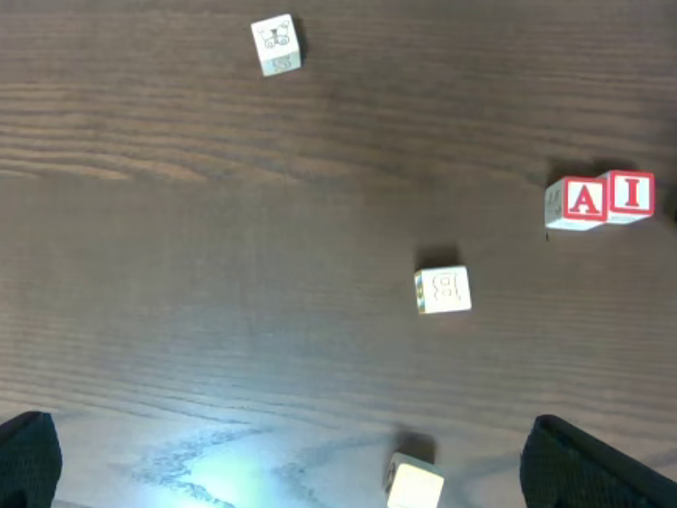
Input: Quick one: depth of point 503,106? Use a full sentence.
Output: The range from the camera to point 503,106 is 0.401 meters.
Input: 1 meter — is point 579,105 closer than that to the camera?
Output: yes
